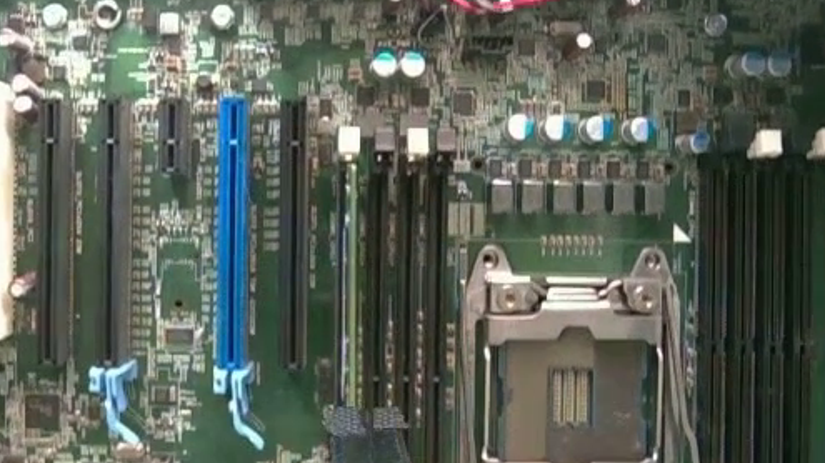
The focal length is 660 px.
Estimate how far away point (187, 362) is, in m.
0.227
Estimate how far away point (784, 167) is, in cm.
21.6
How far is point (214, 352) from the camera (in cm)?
22.7
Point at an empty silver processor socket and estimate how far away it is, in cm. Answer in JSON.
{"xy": [574, 383], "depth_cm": 22.4}
